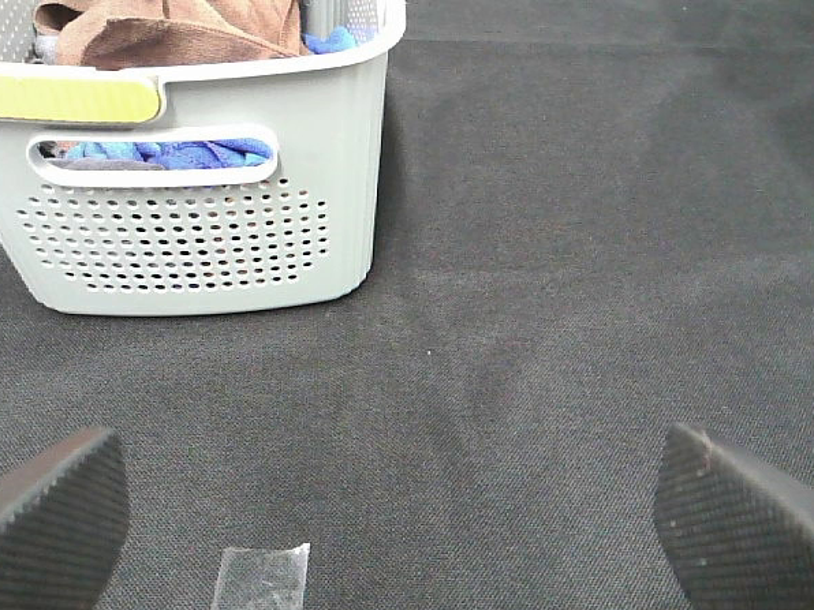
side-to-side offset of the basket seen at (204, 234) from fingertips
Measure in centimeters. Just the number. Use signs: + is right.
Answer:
-10.5
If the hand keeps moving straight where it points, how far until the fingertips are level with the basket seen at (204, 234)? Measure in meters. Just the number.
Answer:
0.275
